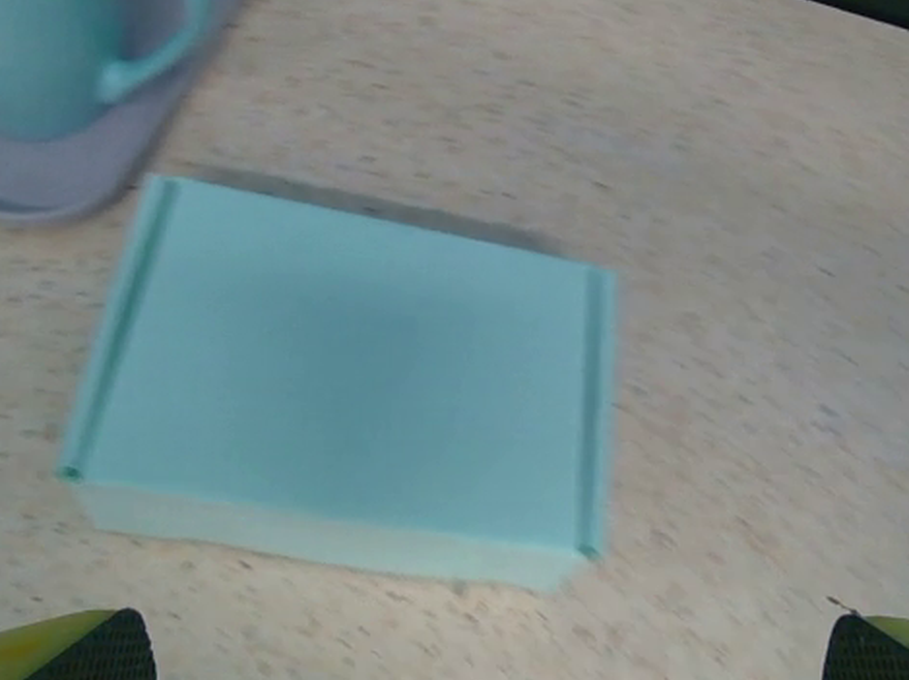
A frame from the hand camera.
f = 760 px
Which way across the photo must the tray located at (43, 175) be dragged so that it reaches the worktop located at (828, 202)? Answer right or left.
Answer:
right
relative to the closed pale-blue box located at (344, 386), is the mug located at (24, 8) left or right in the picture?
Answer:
left
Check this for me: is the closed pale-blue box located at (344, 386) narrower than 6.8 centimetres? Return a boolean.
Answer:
false
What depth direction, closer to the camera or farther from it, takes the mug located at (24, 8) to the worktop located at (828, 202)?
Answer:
farther
